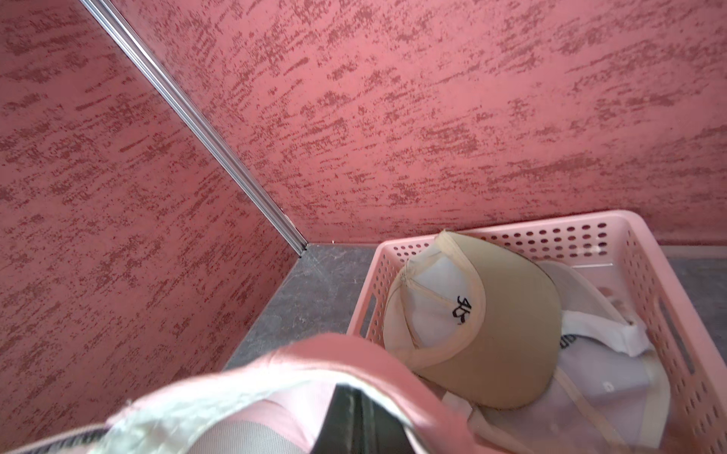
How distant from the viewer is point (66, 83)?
471 millimetres

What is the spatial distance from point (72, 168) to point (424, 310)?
0.680 meters

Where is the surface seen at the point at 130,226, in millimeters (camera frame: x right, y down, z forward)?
(-476, 10, 530)

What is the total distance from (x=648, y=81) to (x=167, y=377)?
0.897m

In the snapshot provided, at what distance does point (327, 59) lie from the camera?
1.231 ft

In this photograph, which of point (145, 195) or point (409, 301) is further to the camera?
point (145, 195)

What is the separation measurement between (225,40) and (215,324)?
587mm

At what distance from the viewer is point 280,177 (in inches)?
25.51

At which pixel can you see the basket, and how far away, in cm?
(551,226), 33.2 cm

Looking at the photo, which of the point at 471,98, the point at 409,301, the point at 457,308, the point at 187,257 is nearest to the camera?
the point at 471,98

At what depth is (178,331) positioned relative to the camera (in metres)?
0.586

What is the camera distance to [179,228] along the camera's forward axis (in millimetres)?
597

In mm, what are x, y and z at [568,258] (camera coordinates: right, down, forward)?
(289, 47, 351)

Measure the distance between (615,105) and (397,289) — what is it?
344mm

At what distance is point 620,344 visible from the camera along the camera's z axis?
0.796 feet

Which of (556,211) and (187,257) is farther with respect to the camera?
(187,257)

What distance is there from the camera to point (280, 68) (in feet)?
1.392

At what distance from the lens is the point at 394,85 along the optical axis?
35.7cm
